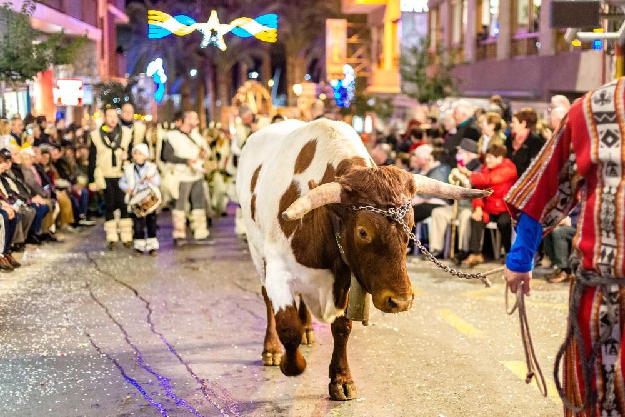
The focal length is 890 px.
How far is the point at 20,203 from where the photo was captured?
1130 cm

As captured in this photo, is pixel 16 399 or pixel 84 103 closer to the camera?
pixel 16 399

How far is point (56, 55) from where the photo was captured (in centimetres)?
1341

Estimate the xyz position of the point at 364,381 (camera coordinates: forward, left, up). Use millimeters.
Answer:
(6223, -361, -1211)

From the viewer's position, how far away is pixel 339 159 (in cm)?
563

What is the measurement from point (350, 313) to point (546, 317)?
11.0 ft

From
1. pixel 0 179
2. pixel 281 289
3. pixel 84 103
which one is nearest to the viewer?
pixel 281 289

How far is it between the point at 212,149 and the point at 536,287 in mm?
8687

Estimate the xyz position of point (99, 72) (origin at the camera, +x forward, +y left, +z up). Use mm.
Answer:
(28875, 6925, 4401)

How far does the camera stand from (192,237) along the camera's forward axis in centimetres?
1388

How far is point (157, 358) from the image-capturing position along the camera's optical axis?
6.83 m

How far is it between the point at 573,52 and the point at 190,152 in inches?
353

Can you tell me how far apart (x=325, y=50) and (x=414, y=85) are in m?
12.1

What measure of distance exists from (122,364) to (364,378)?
1829mm

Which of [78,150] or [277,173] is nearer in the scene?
[277,173]

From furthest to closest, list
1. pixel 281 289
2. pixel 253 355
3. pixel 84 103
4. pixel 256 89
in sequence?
pixel 256 89 > pixel 84 103 > pixel 253 355 > pixel 281 289

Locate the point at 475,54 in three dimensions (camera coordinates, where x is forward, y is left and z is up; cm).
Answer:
(2616, -480, 452)

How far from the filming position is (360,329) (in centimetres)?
784

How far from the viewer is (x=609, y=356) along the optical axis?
3350 mm

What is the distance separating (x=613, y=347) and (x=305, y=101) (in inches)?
1279

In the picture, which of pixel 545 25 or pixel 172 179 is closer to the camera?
pixel 172 179

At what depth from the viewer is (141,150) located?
481 inches

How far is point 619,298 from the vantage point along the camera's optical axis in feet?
10.9
